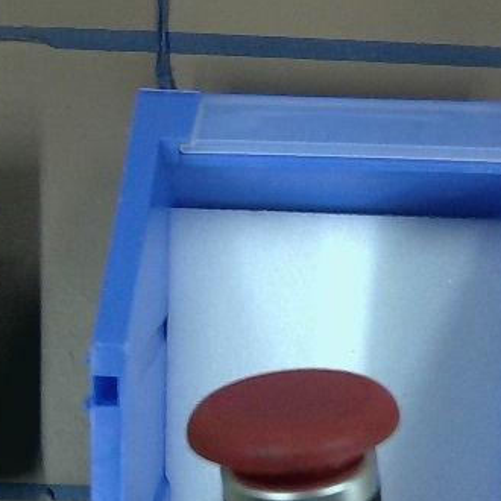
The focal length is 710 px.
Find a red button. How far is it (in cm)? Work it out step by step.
Position in the image: (296, 427)
Edge pixels: (189, 428), (393, 428)
Size in pixels = 393 - 189 = 204 px
True size ~ 4.1 cm
Distance = focal length * true size / size in pixels = 710 * 4.1 / 204 = 14.3 cm
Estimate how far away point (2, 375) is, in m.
0.377
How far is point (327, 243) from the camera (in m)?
0.337
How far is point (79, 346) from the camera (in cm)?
37.5
